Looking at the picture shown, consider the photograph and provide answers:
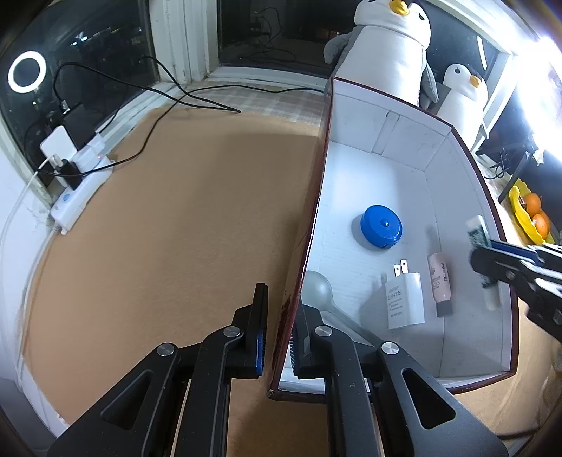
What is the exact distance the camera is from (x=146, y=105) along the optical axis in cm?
33.3

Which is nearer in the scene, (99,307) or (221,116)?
(99,307)

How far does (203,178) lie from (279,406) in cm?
25.3

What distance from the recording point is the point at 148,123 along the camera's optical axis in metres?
0.311

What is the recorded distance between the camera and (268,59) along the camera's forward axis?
0.404 metres

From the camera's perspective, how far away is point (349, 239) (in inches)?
8.46

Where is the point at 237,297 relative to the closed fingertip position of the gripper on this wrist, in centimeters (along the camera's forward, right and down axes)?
(5.0, -3.4, 2.1)

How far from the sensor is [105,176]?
0.236 meters

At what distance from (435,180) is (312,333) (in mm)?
303

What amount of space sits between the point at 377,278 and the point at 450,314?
102 mm

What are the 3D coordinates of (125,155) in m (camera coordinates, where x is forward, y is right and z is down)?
(0.267, -0.243, -0.126)

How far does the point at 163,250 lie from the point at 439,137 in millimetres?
385

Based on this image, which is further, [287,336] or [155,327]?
[155,327]

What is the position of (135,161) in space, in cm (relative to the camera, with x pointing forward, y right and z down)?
(26.0, -21.2, -10.9)

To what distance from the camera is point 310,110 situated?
346mm

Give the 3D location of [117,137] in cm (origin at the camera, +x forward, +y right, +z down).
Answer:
(28.5, -29.1, -17.6)

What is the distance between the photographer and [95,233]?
198 millimetres

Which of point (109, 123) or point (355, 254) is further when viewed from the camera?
point (109, 123)

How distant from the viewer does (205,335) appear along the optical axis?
16.2 cm

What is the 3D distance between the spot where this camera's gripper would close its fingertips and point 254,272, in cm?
6.6

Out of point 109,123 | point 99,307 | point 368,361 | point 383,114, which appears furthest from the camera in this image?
point 109,123

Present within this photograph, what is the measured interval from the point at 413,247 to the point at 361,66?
0.287 meters

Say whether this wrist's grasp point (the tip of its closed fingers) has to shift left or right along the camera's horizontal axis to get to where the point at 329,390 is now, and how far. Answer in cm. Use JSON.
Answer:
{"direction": "right", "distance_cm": 1.7}

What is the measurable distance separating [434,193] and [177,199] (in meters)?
0.345

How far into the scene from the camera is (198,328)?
16.4cm

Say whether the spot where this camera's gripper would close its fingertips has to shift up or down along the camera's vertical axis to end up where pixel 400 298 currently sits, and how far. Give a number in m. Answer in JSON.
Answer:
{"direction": "down", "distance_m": 0.022}

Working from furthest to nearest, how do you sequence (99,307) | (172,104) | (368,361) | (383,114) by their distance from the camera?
(172,104), (383,114), (99,307), (368,361)
